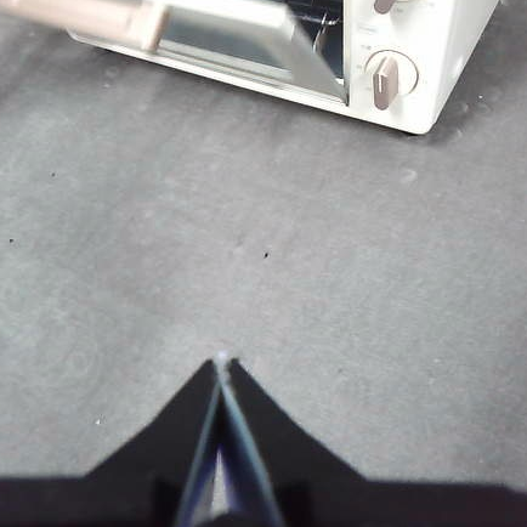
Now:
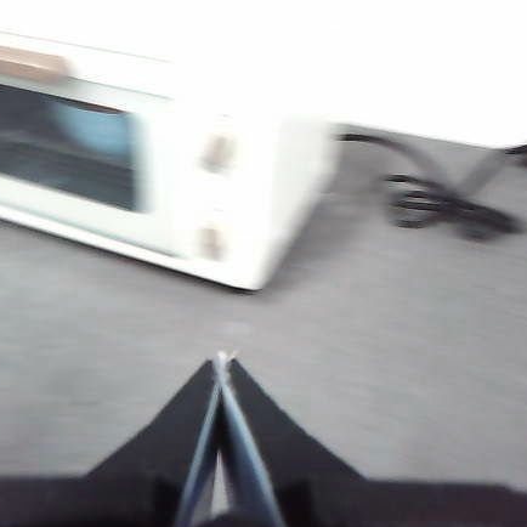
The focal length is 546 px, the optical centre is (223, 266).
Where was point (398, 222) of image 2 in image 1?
out of view
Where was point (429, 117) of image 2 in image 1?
out of view
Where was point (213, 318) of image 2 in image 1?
[378, 167]
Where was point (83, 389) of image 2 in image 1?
[256, 245]
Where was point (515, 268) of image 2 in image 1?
out of view
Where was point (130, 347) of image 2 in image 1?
[296, 202]
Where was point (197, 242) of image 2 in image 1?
[364, 87]
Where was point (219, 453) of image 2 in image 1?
on the gripper
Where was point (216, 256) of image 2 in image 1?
[386, 103]
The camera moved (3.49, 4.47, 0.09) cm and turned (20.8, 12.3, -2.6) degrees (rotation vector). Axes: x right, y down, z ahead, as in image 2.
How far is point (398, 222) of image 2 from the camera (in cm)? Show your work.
Same point in image 1: out of view, so can't triangulate
Depth ≈ 56.5 cm
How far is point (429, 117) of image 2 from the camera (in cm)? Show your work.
Same point in image 1: out of view, so can't triangulate
Depth ≈ 70.6 cm
